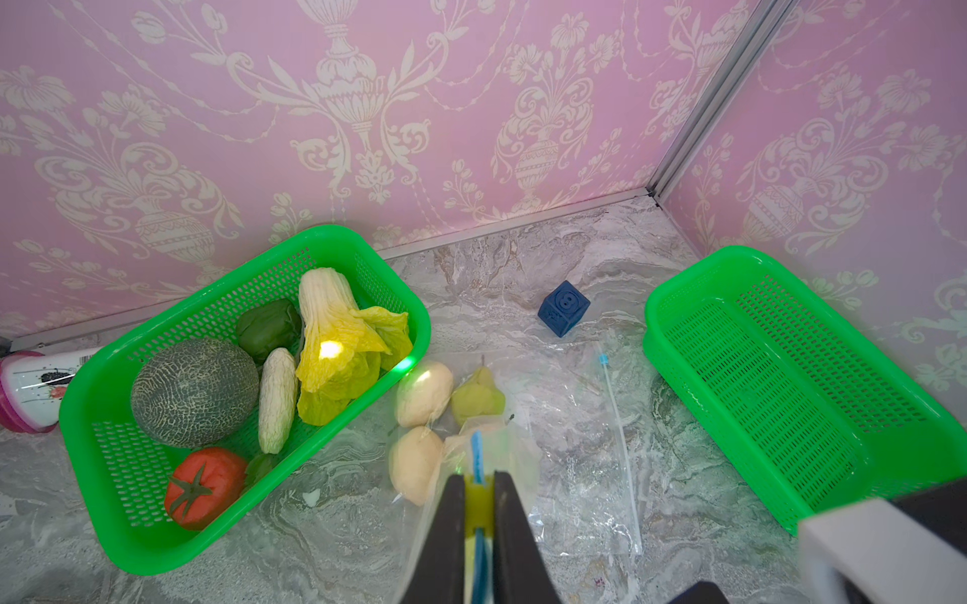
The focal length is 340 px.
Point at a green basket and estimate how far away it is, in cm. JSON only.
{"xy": [84, 461], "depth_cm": 34.9}
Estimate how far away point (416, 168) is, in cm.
51.6
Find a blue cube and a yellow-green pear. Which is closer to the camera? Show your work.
Blue cube: at (563, 307), depth ≈ 52.6 cm
Yellow-green pear: at (477, 400), depth ≈ 44.1 cm
Compare the depths: 44.1 < 52.6
Answer: yellow-green pear
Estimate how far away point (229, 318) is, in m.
0.480
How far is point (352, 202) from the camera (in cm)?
52.9
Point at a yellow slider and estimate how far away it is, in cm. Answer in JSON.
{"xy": [477, 500], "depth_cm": 8.9}
